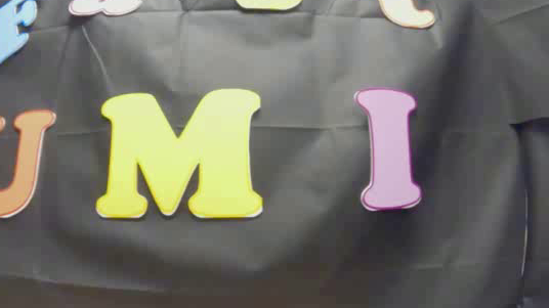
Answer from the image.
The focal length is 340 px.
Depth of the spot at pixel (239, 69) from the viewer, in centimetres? It's 100.0 centimetres away.
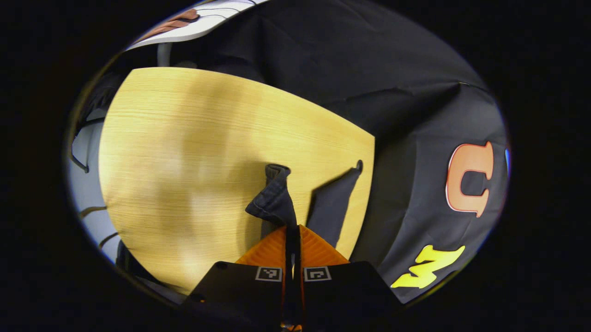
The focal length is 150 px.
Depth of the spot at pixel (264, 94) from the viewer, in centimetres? It's 22.5 centimetres away.
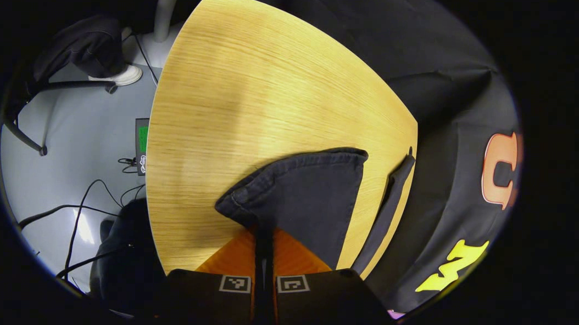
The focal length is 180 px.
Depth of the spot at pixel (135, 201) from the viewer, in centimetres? It's 56.9 centimetres away.
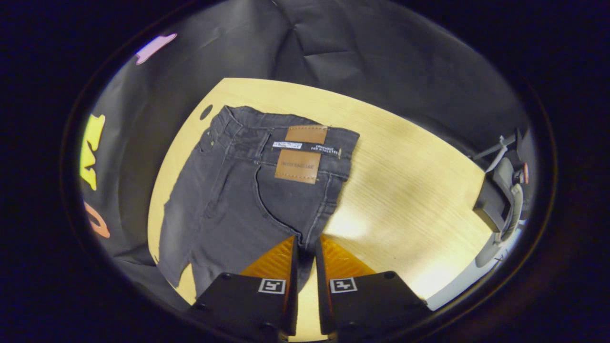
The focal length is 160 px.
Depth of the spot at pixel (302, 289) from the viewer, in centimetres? It's 13.4 centimetres away.
